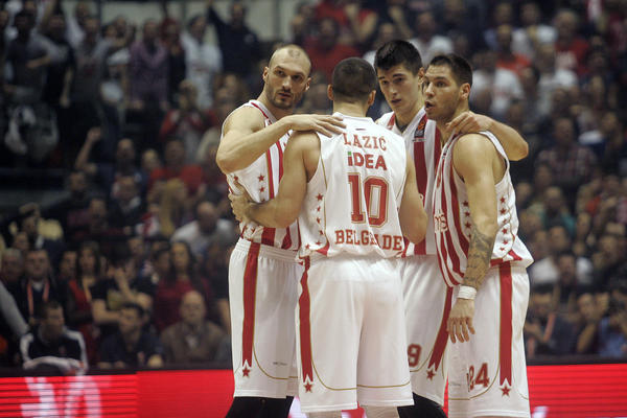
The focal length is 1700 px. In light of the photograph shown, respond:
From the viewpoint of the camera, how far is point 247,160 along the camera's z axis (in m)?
9.02

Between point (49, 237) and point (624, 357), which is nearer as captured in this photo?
point (624, 357)

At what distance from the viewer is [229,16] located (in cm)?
2578

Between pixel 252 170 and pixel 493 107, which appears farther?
pixel 493 107

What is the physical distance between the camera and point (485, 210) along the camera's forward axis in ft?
29.3

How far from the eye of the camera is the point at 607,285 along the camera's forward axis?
63.0ft

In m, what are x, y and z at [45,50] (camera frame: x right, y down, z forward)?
(-3.52, -2.08, 22.27)

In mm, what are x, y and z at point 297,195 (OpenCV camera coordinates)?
(-83, -67, 8727)

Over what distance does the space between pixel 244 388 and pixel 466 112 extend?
1.98 metres

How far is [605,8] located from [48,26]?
8.65 m

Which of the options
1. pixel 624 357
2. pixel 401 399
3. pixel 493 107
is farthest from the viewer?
pixel 493 107

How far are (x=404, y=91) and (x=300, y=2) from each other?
55.9 ft

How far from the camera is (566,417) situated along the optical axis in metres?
11.9

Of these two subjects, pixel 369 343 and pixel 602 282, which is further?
pixel 602 282

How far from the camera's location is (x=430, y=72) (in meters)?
9.85

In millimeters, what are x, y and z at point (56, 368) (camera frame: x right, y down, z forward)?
(-2370, 1472, 15664)

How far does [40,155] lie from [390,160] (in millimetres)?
13542

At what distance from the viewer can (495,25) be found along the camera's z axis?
25594 millimetres

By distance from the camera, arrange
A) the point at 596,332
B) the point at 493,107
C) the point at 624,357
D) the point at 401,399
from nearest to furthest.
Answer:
the point at 401,399
the point at 624,357
the point at 596,332
the point at 493,107

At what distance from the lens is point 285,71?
9812mm

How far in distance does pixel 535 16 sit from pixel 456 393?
16.3m

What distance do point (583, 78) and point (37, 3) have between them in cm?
780

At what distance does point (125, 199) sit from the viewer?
812 inches
